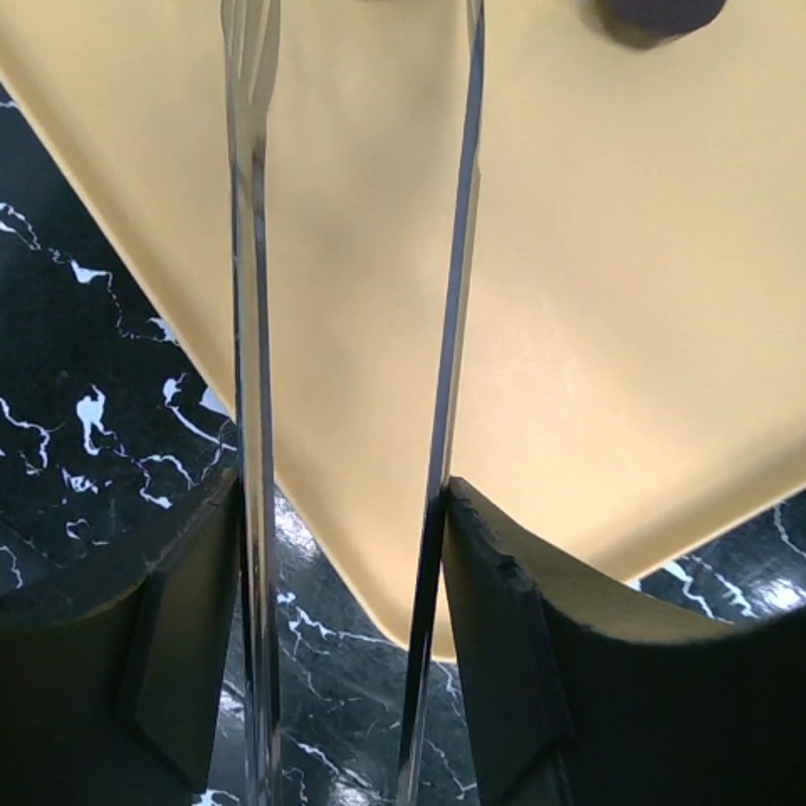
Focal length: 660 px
### Robot, how far are your fingertips from the yellow tray at (675, 343)? Answer in a sentence.
That's about 129 millimetres.

